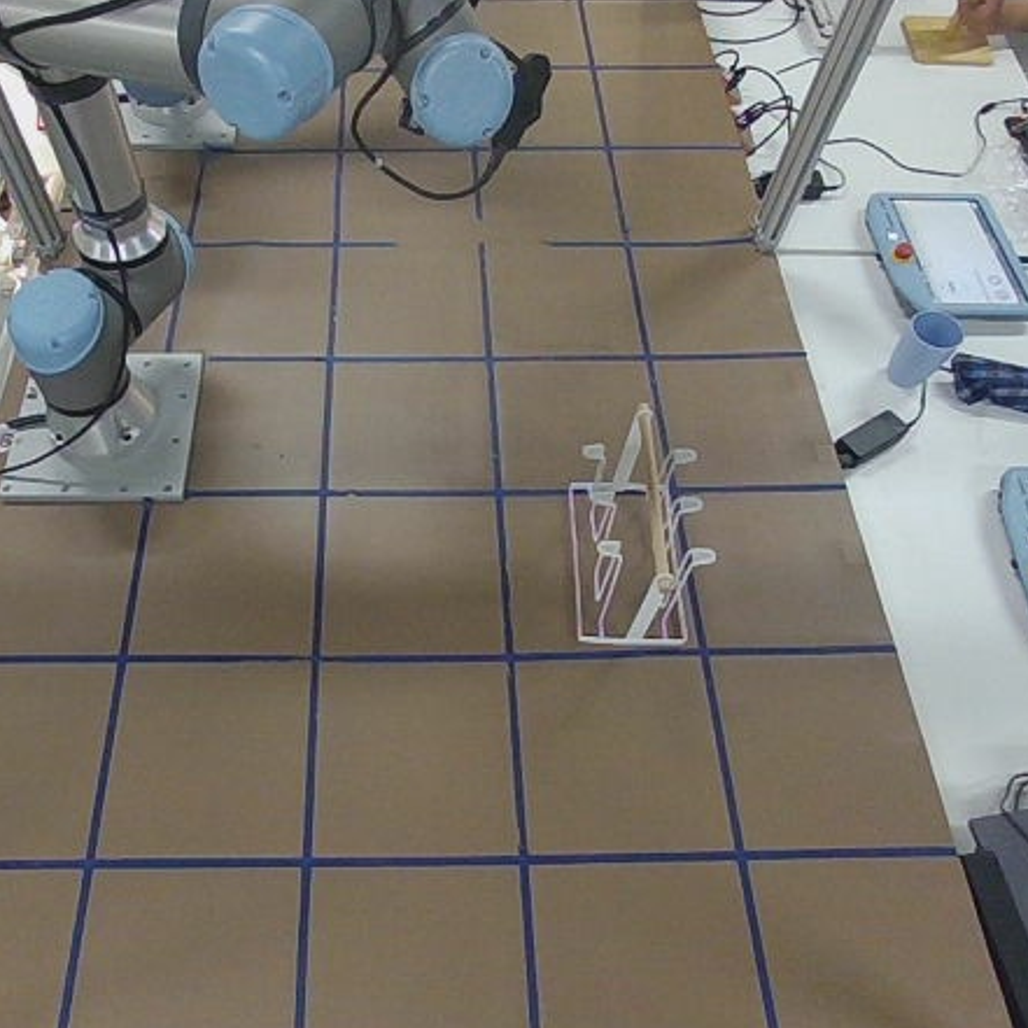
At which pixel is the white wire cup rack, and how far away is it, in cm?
(632, 565), 111.8 cm
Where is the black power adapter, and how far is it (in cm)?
(882, 430), 129.9 cm
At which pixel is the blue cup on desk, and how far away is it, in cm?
(931, 336), 130.8 cm
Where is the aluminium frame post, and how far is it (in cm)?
(814, 131), 121.8 cm
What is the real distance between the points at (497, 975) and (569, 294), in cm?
97.4
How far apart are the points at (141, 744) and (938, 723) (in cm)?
99.0
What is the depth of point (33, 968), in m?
0.90
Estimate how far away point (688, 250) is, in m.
1.40
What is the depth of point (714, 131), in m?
1.56
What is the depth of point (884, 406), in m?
1.34
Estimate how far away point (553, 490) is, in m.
1.18
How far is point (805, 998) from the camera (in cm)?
87.6
